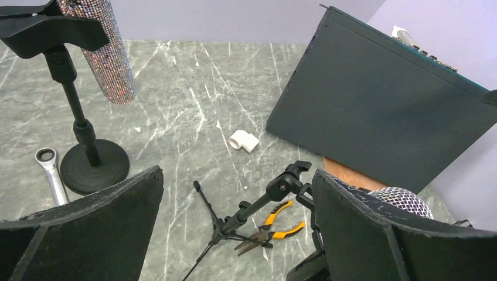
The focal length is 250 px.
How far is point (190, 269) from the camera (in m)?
0.438
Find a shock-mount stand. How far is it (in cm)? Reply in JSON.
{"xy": [37, 29], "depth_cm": 21.1}
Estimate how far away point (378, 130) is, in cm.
58.0
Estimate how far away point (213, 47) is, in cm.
73.4
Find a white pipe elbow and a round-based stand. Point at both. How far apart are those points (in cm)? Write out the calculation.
White pipe elbow: at (242, 140), depth ≈ 57.4 cm
Round-based stand: at (87, 178), depth ≈ 43.7 cm
Gap in the image plane ≈ 27.6 cm
Depth gap = 57.4 − 43.7 = 13.7 cm
Distance = √(gap in the image plane² + depth gap²) = √(27.6² + 13.7²) = 30.8 cm
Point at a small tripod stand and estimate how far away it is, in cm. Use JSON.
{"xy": [285, 184], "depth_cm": 23.6}
